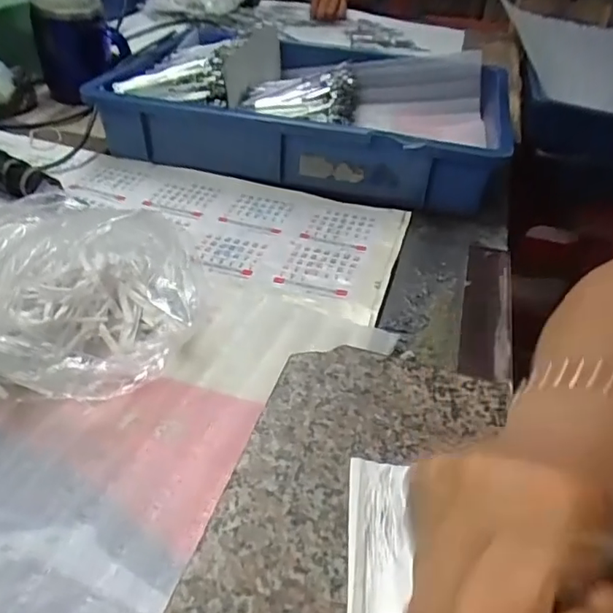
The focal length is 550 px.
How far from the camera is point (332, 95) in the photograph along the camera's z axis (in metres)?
0.602

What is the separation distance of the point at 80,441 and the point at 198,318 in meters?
0.107

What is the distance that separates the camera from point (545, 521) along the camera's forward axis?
0.145m

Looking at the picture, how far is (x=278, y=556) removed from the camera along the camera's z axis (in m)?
0.243

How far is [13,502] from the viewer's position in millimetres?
290

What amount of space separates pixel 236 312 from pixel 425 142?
235mm

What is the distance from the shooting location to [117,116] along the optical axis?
58.6cm

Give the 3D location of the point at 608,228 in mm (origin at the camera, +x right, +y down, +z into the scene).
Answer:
(596, -153, 1086)

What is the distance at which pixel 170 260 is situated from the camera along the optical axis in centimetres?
40.5

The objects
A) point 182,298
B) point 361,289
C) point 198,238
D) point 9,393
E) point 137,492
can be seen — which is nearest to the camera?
point 137,492

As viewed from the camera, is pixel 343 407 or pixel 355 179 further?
pixel 355 179

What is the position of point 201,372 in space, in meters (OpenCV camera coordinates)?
(-0.070, 0.044, 0.367)

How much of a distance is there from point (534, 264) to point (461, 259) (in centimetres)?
101.7

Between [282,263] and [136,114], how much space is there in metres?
0.249

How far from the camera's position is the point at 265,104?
598mm

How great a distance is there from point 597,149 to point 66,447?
0.881 metres

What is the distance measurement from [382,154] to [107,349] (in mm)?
308

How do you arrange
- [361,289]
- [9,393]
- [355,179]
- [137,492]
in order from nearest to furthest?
[137,492] → [9,393] → [361,289] → [355,179]

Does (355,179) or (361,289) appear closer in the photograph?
(361,289)

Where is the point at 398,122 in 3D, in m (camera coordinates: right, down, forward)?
(0.130, -0.262, 0.782)

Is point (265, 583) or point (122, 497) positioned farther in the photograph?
point (122, 497)

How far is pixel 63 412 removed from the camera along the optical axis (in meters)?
0.336

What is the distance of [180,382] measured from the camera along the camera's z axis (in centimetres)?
35.7
